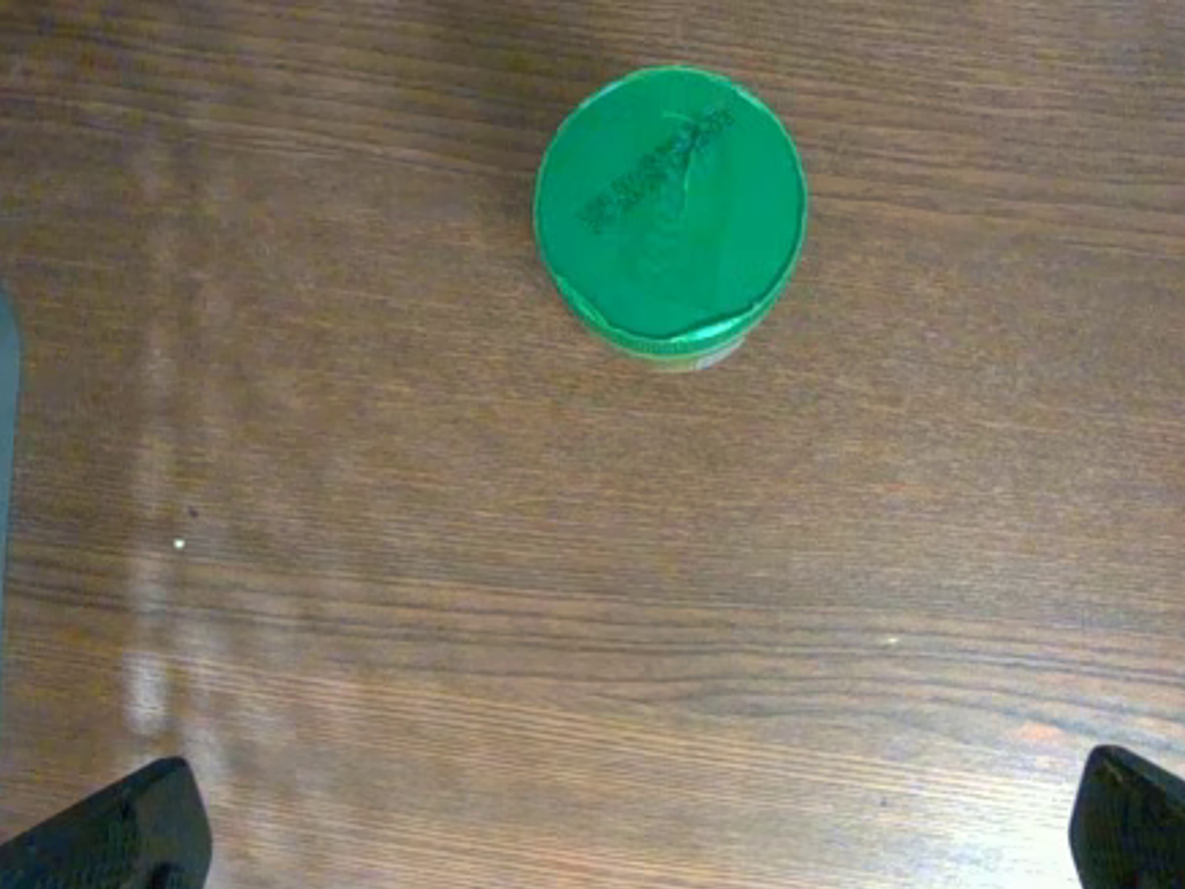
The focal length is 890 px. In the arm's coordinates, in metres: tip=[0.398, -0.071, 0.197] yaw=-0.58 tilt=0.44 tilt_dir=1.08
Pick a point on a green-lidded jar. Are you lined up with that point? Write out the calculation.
Green-lidded jar: pixel (672, 186)
Where the gripper would land: (667, 581)
Gap right in the image ≈ 0.002 m
Gap up in the image ≈ 0.105 m
Image right, in the arm's axes = (cos(yaw), sin(yaw)) = (cos(-0.58), sin(-0.58)) = (0.836, -0.548)
Image up, in the arm's axes = (-sin(yaw), cos(yaw)) = (0.548, 0.836)
Move = gap right × image right + gap up × image up = 0.002 × (0.836, -0.548) + 0.105 × (0.548, 0.836) = (0.059, 0.087) m
New position = tip + move = (0.398, -0.071) + (0.059, 0.087) = (0.457, 0.016) m
Length of the move = √(0.059² + 0.087²) = 0.105 m
Lined up (within 0.02 m)? 0.105 ≥ 0.02, so no
